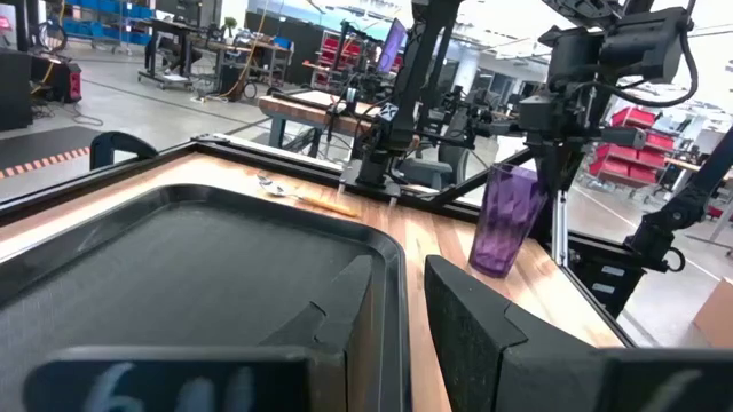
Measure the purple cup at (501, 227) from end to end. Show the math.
Actual span ≈ 16.9 cm
Endpoints: (483, 274), (526, 168)
Span in the image = √((526 − 483)² + (274 − 168)²) = 114 px
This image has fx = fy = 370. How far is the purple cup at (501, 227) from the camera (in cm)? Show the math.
Depth = focal length × actual span / span in the image = 370 × 16.9 / 114 = 54.9 cm
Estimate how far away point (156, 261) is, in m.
0.393
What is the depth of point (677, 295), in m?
2.661
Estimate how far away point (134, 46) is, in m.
5.624
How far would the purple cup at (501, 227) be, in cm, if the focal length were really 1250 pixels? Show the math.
Depth = focal length × actual span / span in the image = 1250 × 16.9 / 114 = 185.3 cm
